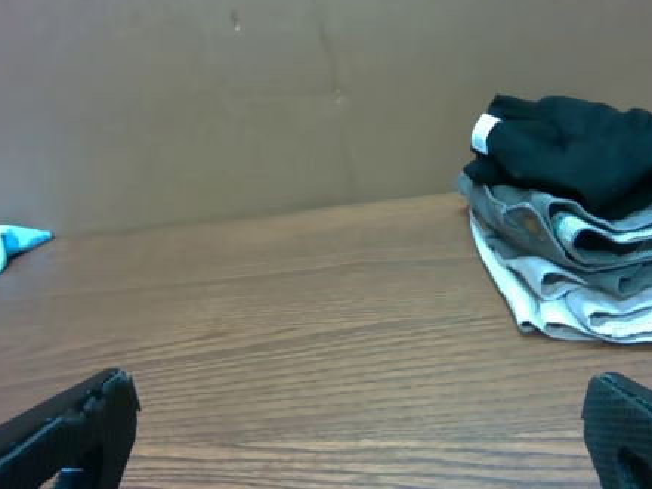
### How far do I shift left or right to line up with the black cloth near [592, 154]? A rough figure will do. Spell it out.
right: eighteen centimetres

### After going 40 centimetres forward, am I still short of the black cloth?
no

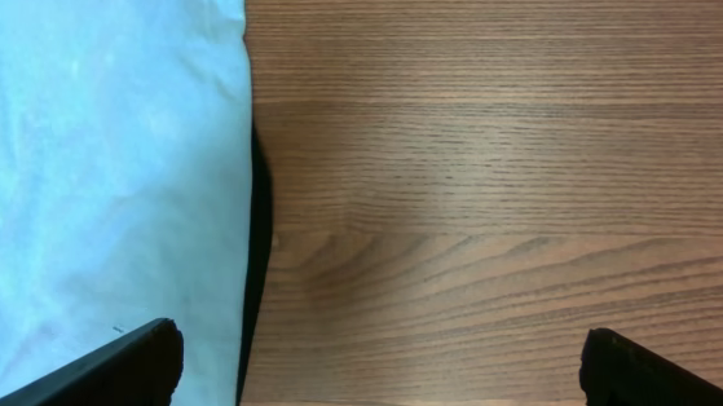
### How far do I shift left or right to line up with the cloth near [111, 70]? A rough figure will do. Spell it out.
left: sixteen centimetres

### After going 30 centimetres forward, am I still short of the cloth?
no

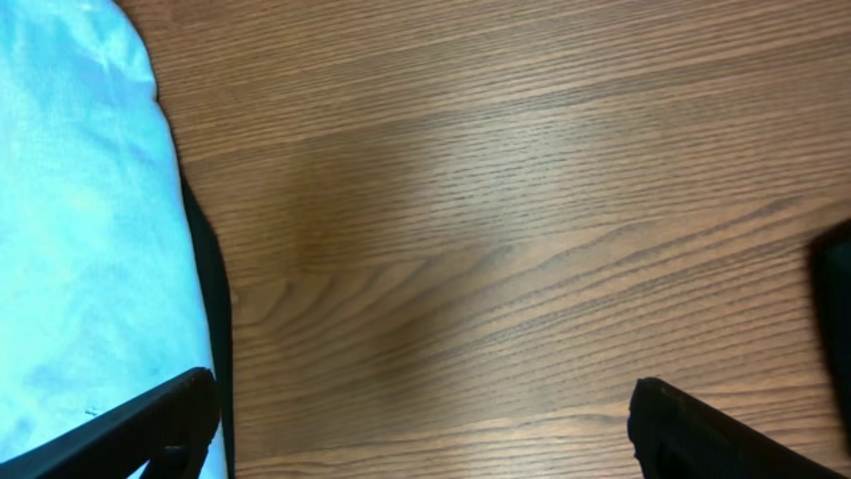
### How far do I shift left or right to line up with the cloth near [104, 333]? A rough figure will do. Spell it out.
left: twenty-one centimetres

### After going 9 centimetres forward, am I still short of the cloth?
yes

